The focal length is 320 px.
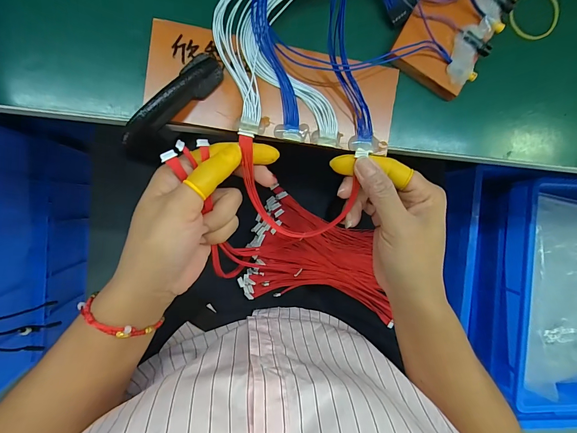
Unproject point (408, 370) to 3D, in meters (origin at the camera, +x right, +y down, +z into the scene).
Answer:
(0.124, 0.158, 0.328)

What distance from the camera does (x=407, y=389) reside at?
0.277 m

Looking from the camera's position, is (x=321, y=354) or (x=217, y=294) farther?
(x=217, y=294)

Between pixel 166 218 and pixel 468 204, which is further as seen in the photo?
pixel 468 204

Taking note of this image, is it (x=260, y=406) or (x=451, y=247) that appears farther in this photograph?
(x=451, y=247)

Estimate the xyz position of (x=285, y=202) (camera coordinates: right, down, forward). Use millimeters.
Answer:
(-4, -18, 390)

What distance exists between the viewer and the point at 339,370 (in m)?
0.280

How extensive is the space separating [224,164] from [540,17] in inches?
12.69

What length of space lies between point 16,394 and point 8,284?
0.490 metres

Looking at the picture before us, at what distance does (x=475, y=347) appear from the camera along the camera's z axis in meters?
0.686

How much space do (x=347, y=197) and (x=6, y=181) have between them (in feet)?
2.198

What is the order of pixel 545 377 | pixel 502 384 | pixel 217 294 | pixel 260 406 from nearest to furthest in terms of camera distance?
pixel 260 406, pixel 217 294, pixel 545 377, pixel 502 384

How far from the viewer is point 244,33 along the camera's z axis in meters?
0.247

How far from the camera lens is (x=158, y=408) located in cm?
20.6

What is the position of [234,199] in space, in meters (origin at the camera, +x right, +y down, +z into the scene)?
(-0.046, -0.015, 0.272)

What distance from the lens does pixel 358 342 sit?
1.067 feet

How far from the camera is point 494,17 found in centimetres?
27.3

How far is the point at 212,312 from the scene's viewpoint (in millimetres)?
368

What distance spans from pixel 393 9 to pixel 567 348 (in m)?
0.757

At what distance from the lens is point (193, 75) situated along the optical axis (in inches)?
8.78

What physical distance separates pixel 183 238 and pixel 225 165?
62mm

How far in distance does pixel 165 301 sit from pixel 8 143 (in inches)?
23.26

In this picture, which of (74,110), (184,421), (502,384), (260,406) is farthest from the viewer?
(502,384)
